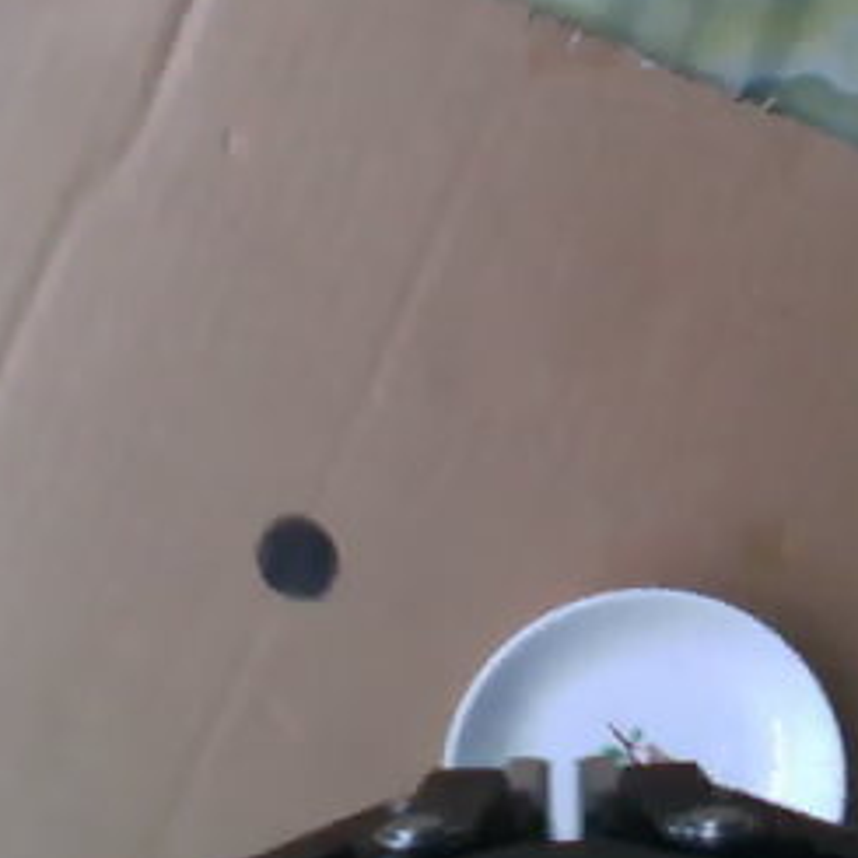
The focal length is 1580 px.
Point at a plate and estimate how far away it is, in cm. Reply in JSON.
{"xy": [642, 677], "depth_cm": 40.4}
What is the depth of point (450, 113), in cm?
39.4
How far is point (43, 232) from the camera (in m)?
0.39
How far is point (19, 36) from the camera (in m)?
0.39
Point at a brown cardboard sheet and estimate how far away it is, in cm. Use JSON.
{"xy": [61, 225], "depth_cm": 39.3}
